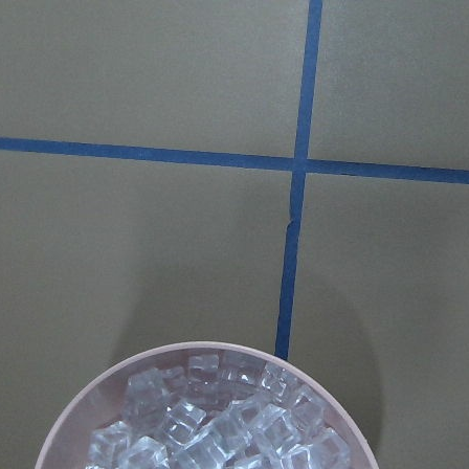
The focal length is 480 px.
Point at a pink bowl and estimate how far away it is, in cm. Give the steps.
Pixel: (200, 348)
Edge pixels: (56, 422), (354, 422)
Span in pixels = 354 - 56 = 298 px
Physical span ≈ 16.6 cm
Depth = focal length · physical span / span in pixels = 480 · 16.6 / 298 = 26.7 cm
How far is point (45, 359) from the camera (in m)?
0.375
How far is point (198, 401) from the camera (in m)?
0.311
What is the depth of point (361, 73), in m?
0.364
